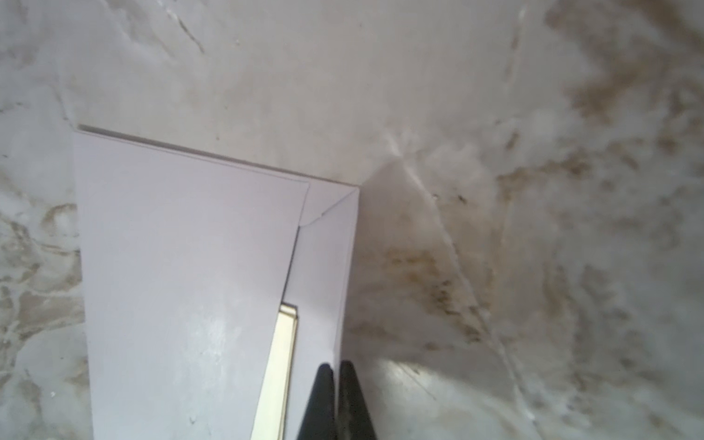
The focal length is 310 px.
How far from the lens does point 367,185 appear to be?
0.091 meters

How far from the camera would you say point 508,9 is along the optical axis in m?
0.073

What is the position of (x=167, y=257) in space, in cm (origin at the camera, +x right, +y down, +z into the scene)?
(-7.0, 1.3, 11.6)

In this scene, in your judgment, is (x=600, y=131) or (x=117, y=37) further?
(x=117, y=37)

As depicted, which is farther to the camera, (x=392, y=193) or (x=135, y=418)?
(x=135, y=418)

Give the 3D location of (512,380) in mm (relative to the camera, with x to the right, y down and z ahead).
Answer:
(46, 43, 96)

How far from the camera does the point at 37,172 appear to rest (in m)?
0.122

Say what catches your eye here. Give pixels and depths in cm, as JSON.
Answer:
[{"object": "letter", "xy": [277, 382], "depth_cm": 11.7}]

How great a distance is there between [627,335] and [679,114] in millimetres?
51

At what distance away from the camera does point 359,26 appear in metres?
0.081

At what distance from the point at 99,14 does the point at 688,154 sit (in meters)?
0.169

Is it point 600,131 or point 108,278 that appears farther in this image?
point 108,278

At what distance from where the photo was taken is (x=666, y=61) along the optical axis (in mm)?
69

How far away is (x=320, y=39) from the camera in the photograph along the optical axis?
84 millimetres

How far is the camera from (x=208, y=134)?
0.325 ft

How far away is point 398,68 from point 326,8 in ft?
0.082

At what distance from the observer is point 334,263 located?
100 mm

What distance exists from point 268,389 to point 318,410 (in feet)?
0.171
